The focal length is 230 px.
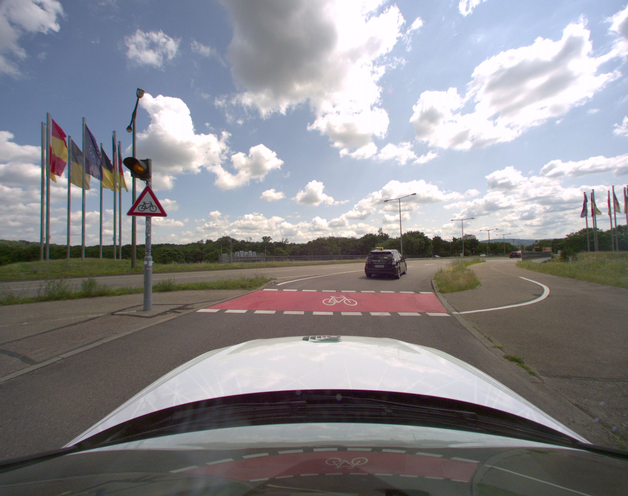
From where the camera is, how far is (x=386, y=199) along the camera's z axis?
40522 millimetres

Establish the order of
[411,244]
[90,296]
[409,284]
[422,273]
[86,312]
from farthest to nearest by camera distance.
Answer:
[411,244], [422,273], [409,284], [90,296], [86,312]

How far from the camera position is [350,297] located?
7543 millimetres

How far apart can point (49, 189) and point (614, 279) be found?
50.0 m

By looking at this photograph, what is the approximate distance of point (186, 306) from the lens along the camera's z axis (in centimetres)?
603

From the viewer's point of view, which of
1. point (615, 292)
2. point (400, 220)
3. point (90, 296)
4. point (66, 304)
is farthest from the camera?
point (400, 220)

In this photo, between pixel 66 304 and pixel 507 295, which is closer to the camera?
pixel 66 304

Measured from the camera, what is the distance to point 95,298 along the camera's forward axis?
641 cm

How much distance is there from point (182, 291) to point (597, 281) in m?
14.8

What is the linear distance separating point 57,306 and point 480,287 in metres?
12.7

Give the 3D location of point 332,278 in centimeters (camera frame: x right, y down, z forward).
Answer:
(74, 163, 1223)

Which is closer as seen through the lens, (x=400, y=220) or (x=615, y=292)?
(x=615, y=292)

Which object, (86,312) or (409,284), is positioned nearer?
(86,312)

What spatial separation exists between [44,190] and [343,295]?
150 ft

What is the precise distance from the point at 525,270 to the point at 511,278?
4.39 metres

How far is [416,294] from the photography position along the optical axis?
8168mm

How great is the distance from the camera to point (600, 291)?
23.2 ft

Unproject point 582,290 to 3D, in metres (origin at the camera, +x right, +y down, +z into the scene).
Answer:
(8.31, 1.35, 7.39)

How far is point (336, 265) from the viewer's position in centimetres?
2358

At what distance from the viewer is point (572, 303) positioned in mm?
5951

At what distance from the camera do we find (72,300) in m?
6.08

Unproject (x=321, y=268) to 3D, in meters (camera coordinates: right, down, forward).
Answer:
(0.27, 1.79, 19.09)

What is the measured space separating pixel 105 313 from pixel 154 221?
228 centimetres
